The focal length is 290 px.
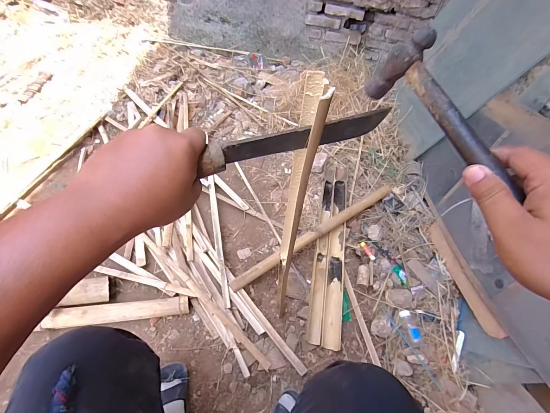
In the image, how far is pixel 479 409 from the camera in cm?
75.7

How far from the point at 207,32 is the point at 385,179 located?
1512mm

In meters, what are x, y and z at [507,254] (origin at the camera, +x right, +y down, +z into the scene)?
(0.168, 0.034, 0.208)

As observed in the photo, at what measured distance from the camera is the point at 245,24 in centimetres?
180.7

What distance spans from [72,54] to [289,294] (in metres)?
1.791

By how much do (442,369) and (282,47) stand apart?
185.8 cm

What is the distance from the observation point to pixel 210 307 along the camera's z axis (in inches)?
32.70

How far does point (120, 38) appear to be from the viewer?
5.777 ft

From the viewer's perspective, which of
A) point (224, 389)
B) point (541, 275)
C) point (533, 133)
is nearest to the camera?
point (541, 275)

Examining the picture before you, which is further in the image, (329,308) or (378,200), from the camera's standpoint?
(378,200)

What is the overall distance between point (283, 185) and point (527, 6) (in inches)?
44.26

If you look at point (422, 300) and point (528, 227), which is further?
point (422, 300)

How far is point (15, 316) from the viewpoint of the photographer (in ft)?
0.574

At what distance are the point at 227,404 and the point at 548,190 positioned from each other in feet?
2.523

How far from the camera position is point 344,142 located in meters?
1.387

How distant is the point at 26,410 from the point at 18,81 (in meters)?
1.716

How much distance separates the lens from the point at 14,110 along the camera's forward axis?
1.309 meters

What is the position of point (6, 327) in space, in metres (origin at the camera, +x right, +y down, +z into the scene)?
(-0.162, 0.073, 0.173)

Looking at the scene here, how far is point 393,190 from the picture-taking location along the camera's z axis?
117.3 cm

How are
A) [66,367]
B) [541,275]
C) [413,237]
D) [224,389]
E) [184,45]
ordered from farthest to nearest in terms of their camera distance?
[184,45] → [413,237] → [224,389] → [66,367] → [541,275]

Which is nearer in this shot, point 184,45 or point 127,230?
point 127,230

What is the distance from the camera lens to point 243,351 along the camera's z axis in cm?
76.6

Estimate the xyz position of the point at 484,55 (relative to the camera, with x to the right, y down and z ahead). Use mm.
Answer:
(876, -630, 1197)
